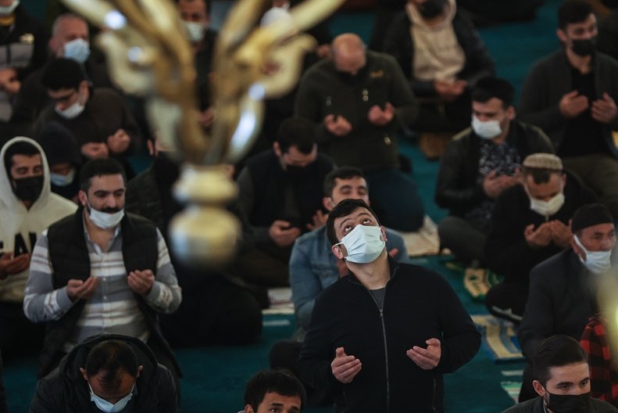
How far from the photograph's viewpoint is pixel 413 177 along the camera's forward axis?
839 inches

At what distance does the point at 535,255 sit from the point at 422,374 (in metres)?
4.41

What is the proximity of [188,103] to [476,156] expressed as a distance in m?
10.5

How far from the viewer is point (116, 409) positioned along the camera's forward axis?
12237mm

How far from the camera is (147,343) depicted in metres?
14.8

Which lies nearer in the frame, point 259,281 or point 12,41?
point 259,281

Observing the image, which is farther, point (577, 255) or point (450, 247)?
point (450, 247)

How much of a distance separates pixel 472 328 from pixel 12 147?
13.3ft

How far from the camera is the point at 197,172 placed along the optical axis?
772cm

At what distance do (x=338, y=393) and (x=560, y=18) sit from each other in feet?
25.0

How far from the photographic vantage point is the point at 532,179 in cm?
1640

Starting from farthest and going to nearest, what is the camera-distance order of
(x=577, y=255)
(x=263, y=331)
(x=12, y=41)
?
(x=12, y=41), (x=263, y=331), (x=577, y=255)

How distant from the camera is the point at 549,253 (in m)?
16.4

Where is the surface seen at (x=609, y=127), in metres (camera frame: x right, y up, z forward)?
(1.84, 0.48, 19.61)

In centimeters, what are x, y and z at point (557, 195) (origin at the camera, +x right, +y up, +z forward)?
(127, 5, 1644)

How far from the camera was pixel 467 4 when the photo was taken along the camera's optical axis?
26954mm

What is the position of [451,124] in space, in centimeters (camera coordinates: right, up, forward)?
(98, 56, 2214)

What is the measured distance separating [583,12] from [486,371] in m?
3.79

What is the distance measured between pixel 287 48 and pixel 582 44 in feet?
37.0

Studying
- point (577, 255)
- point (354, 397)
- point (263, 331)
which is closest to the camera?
point (354, 397)

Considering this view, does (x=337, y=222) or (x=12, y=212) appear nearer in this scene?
(x=337, y=222)

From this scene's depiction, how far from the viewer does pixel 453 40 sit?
22.0 meters

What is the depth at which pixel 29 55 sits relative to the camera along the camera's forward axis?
21415 millimetres
